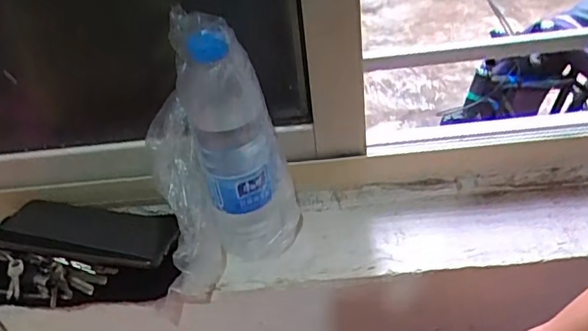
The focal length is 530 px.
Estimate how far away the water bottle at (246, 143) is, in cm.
50.0
